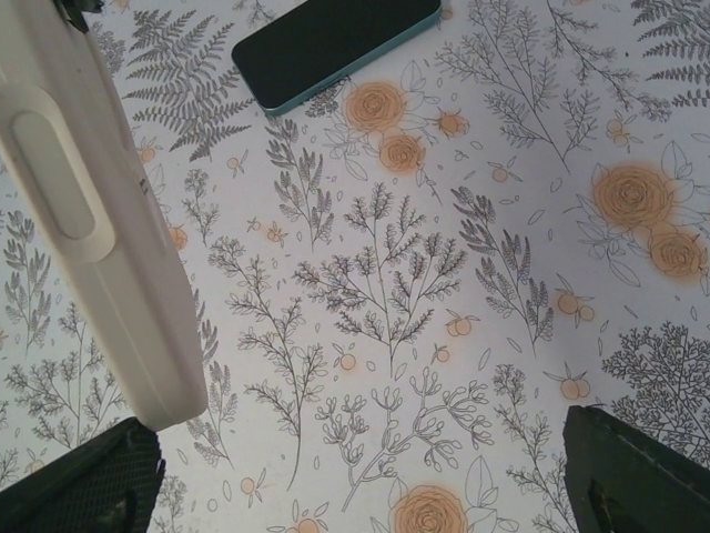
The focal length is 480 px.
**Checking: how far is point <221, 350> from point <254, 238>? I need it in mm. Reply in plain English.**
75 mm or so.

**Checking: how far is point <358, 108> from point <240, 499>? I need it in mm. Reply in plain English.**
257 mm or so.

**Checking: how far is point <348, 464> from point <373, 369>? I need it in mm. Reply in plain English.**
54 mm or so.

